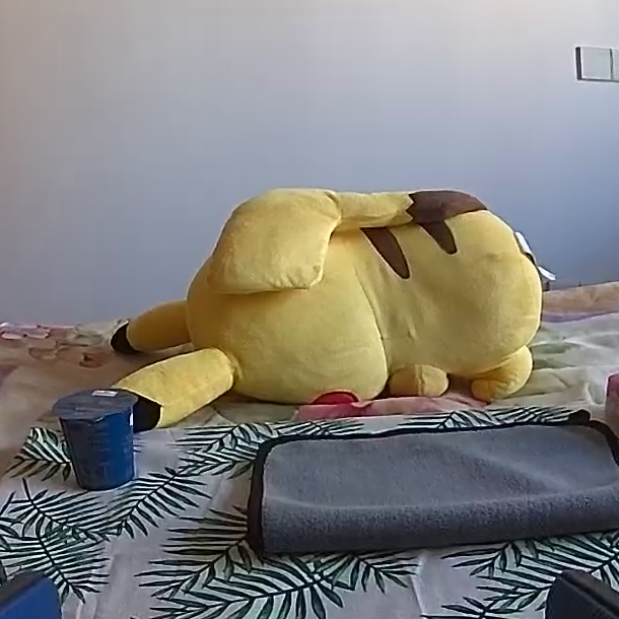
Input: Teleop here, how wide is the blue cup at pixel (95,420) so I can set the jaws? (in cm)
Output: I'd put it at 5.4 cm.
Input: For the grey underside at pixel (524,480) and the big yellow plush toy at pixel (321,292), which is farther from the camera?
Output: The big yellow plush toy lies farther out.
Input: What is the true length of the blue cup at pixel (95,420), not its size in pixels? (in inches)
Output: 3.1 in.
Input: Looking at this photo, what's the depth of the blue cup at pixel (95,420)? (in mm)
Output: It's about 558 mm away.
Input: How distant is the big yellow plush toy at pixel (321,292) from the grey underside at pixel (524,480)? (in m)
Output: 0.308 m
